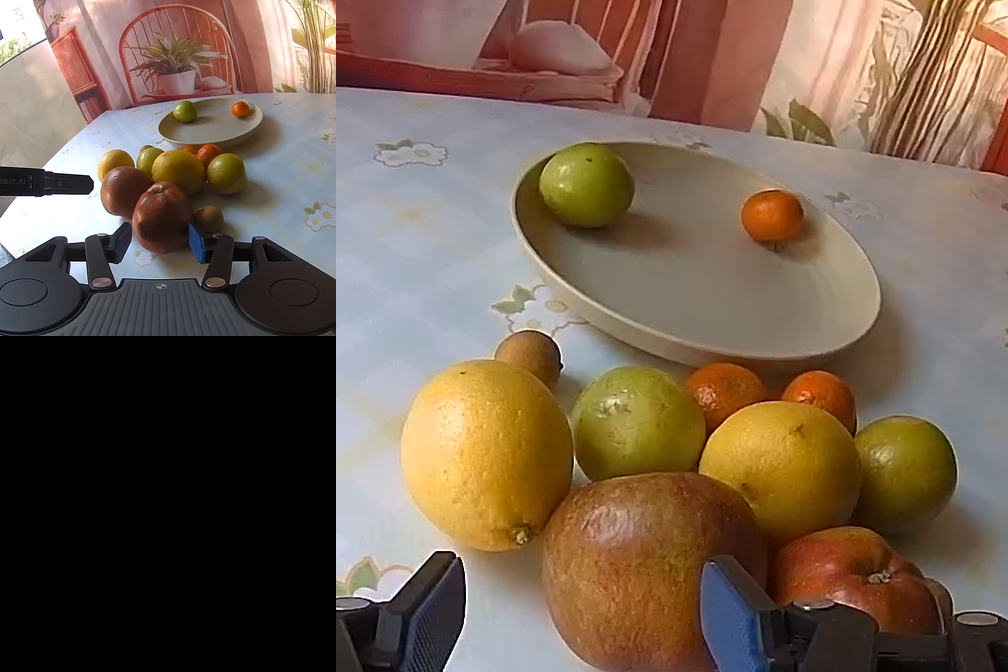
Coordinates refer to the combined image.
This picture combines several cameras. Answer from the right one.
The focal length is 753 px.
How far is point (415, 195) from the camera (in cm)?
39.9
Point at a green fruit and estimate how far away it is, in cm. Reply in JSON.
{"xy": [586, 183], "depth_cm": 36.9}
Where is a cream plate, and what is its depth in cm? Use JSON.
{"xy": [727, 313], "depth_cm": 36.6}
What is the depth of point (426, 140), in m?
0.453
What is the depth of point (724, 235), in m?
0.421
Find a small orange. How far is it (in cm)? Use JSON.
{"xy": [772, 213], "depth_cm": 40.5}
